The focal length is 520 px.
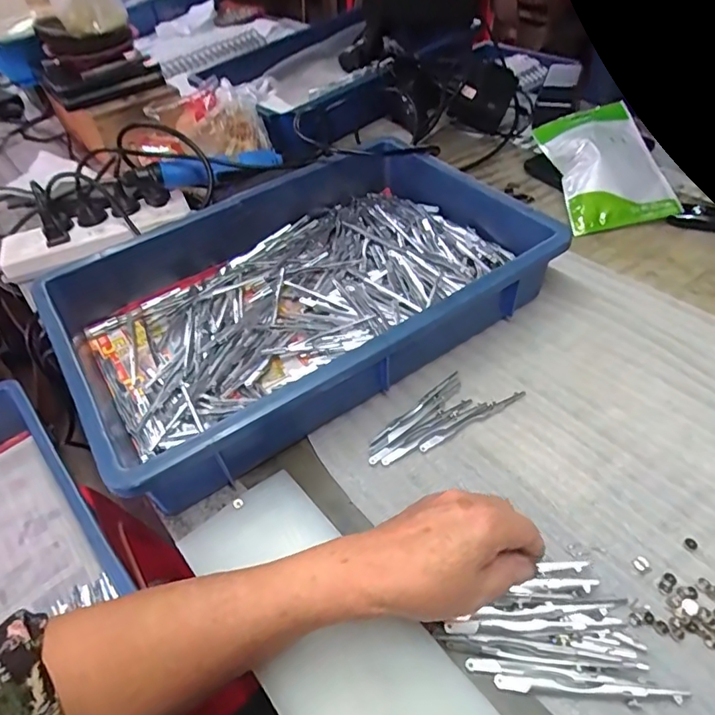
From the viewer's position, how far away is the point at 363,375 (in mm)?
416

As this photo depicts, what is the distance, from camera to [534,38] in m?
2.16

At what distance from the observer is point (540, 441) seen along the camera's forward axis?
0.42 metres

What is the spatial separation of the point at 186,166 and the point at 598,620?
652mm

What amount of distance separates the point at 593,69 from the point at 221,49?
1.22 metres

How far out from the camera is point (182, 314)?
55.9 centimetres

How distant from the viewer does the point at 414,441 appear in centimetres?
42.7

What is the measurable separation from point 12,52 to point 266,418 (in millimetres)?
784

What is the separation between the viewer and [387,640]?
315 mm

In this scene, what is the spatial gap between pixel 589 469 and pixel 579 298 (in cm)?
19.6

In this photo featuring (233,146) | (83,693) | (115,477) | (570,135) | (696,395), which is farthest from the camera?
(233,146)

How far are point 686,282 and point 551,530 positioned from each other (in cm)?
32.4

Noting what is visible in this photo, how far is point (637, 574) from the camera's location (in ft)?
1.12

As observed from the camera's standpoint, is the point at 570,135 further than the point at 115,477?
Yes

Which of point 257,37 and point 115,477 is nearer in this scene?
point 115,477

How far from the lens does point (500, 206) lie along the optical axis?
21.06 inches

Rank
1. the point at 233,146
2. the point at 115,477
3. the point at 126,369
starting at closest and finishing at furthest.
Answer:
the point at 115,477, the point at 126,369, the point at 233,146

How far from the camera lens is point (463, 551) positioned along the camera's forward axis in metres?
0.28

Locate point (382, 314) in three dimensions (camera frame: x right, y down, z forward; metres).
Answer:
(0.024, -0.042, 0.507)

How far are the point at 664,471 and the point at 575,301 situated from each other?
0.19m

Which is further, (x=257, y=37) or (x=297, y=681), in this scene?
(x=257, y=37)

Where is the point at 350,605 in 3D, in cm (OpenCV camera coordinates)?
(-0.4, 13.1, 27.5)

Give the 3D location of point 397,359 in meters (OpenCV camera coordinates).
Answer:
(0.034, 0.001, 0.437)
